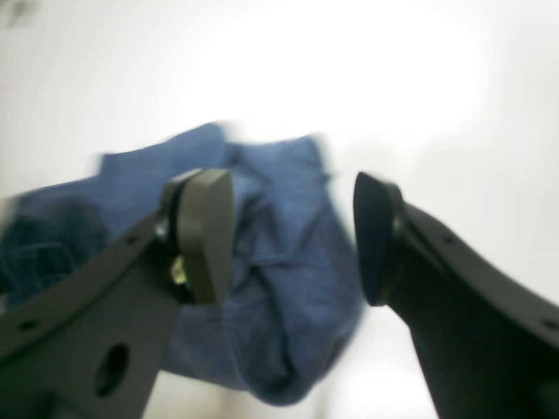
The shirt at [279, 280] — depth? Answer in meters.
Answer:
0.191 meters
distance the point at [35, 135] and the shirt at [279, 280]
Answer in meters.
Answer:
0.509 meters
What distance is the point at [35, 135] from the camera at? Answer in meters.
Answer:
0.500 meters
